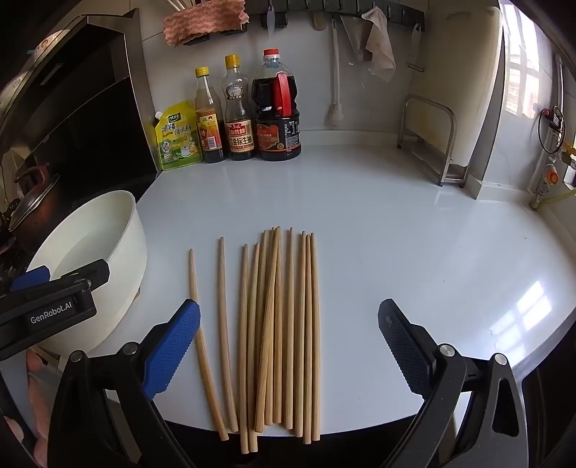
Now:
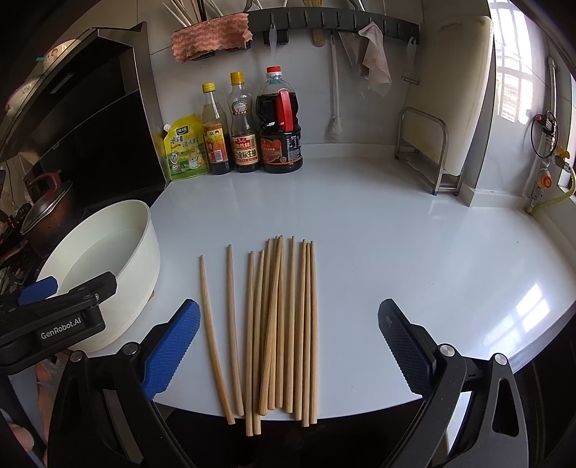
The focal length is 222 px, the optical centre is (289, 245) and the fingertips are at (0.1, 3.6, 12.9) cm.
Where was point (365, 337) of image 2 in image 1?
[368, 342]
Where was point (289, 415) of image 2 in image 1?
[289, 431]
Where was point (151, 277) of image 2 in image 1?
[137, 273]
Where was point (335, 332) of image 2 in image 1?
[337, 337]
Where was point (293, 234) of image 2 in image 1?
[292, 225]
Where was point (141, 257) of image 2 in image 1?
[125, 251]
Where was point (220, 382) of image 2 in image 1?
[211, 393]
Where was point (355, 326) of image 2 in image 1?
[358, 329]
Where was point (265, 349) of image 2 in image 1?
[261, 355]
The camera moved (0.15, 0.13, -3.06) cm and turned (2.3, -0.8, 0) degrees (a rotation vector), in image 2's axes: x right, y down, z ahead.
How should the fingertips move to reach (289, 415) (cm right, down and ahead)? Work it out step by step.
Match in image 1: (289, 431)
Lens distortion: too large to triangulate
Estimated depth ≈ 15.9 cm
Right of the camera ≈ 0.0 cm
Down from the camera ≈ 15.5 cm
Offset = (right, down, depth) - fingertips = (0.0, 15.5, 15.9) - (0.1, 3.6, 12.9) = (-0.1, 11.9, 3.0) cm
Between the fingers? no
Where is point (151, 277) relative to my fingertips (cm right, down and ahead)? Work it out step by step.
Match in image 1: (137, 273)
Lens distortion: too large to triangulate
Estimated depth ≈ 25.6 cm
Right of the camera ≈ -18.6 cm
Down from the camera ≈ 4.2 cm
Offset = (right, down, depth) - fingertips = (-18.6, 4.2, 25.6) - (0.1, 3.6, 12.9) = (-18.7, 0.6, 12.7) cm
Between the fingers? no
